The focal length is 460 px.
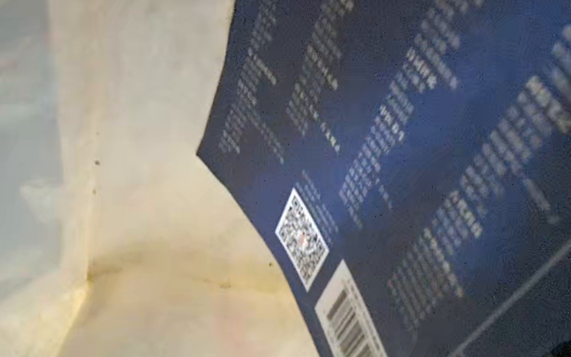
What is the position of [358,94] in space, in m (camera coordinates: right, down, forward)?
(0.021, -0.022, 0.122)

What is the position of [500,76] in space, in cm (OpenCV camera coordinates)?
(4.3, -1.9, 8.3)

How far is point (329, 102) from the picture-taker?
133mm

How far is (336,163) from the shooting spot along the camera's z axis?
0.136m

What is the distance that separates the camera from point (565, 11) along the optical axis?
0.227ft

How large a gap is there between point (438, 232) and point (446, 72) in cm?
3.5

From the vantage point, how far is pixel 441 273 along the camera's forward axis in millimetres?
107

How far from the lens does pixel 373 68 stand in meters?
0.114

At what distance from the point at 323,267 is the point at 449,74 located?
0.253ft

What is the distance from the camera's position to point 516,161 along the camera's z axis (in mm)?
84

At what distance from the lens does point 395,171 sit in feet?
0.375

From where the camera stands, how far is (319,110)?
0.454ft

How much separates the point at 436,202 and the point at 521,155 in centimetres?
2.5

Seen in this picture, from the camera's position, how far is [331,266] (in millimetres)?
147

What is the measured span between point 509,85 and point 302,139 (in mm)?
77

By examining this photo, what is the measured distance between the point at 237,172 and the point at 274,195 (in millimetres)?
28

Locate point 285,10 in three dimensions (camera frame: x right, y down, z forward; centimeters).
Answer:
(0.1, -4.9, 14.2)

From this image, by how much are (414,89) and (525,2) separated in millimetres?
33
